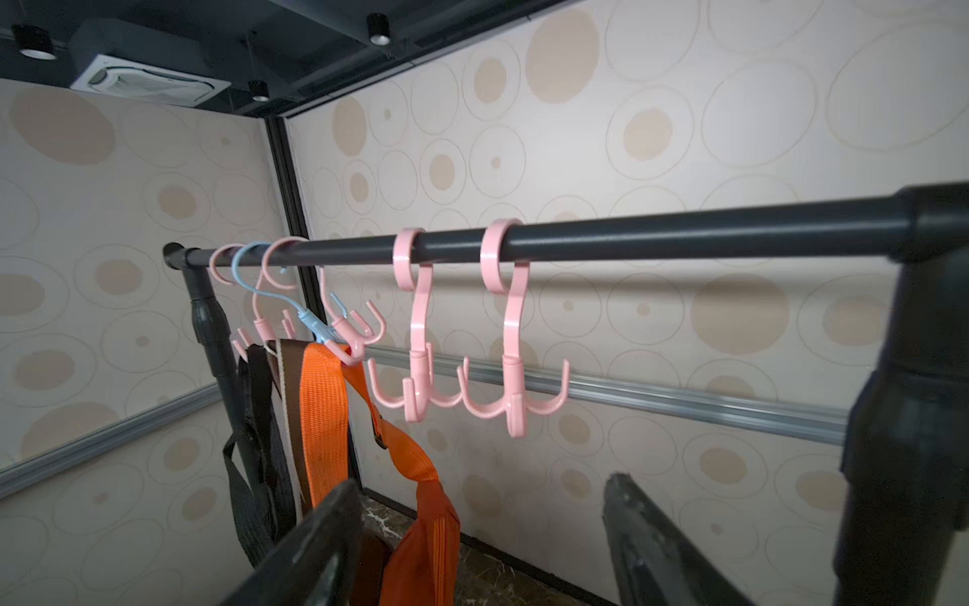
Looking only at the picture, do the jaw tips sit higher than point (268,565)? Yes
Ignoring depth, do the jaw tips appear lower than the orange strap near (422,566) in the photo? No
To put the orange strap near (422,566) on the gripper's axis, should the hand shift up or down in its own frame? Down
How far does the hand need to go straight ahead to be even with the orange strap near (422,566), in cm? About 18.4 cm
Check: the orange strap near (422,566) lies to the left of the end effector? Yes
